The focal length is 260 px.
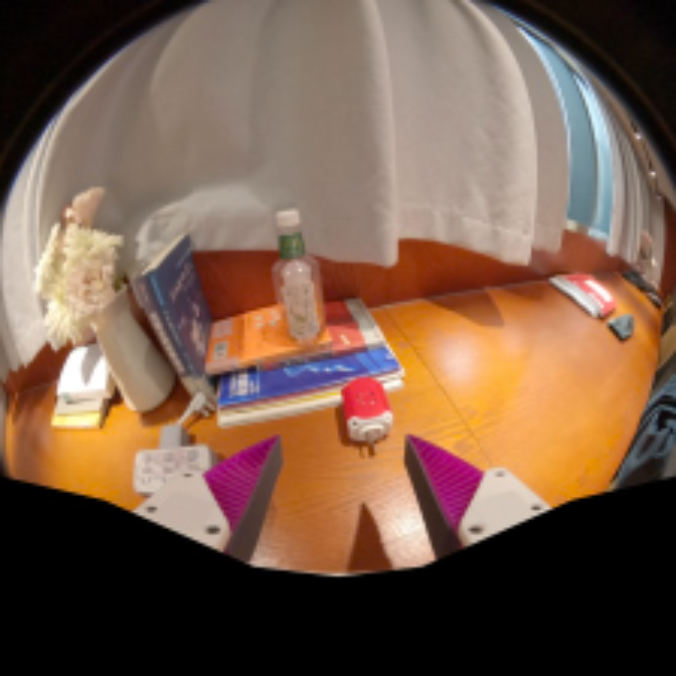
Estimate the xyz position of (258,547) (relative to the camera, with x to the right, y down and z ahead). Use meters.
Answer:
(-0.094, 0.247, 0.221)

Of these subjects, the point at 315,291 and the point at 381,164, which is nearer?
the point at 381,164

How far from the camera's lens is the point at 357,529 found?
24.1 centimetres

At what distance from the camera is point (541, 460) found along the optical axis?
10.31 inches

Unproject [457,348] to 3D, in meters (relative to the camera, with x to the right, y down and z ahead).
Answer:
(0.225, 0.022, 0.467)

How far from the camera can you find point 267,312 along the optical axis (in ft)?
1.65

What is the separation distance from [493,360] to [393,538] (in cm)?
35.7

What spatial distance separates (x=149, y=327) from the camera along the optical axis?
1.362 feet

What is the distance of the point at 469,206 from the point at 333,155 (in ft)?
0.88

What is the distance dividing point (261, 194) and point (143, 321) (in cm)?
32.5

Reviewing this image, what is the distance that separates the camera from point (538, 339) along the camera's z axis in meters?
0.46

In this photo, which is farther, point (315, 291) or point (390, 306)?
point (390, 306)

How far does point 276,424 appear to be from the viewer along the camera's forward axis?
0.37 m

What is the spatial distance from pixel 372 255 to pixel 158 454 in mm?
431

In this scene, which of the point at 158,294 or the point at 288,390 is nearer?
the point at 158,294

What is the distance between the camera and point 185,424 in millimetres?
363

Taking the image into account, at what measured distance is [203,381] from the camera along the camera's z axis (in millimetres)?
375

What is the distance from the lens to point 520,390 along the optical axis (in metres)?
0.37

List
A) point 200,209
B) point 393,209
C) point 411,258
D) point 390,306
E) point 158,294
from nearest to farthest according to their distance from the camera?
point 158,294
point 393,209
point 200,209
point 411,258
point 390,306

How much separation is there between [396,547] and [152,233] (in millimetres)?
588

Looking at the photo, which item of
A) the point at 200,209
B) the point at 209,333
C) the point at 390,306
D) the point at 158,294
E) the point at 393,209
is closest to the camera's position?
the point at 158,294

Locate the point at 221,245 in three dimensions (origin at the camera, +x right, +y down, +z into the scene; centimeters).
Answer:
(-20.5, -16.0, 41.3)

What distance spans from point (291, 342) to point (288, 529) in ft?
0.94
